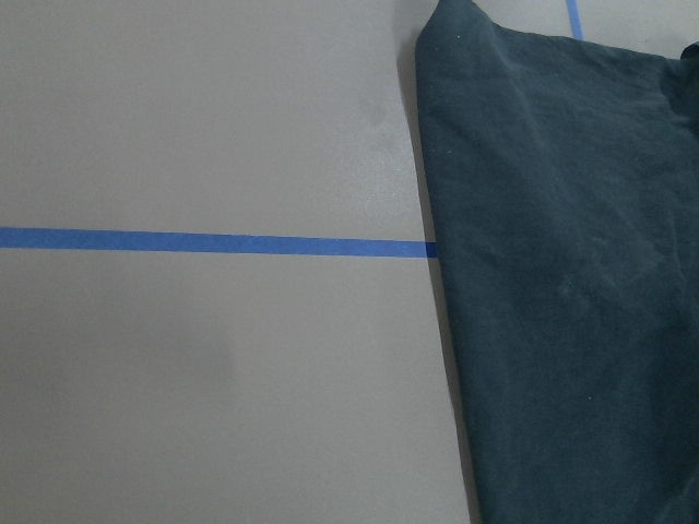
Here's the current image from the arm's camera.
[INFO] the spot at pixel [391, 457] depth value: 27 centimetres.
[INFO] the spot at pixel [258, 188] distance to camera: 28 centimetres.
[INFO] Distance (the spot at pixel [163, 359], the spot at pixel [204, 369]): 2 centimetres.
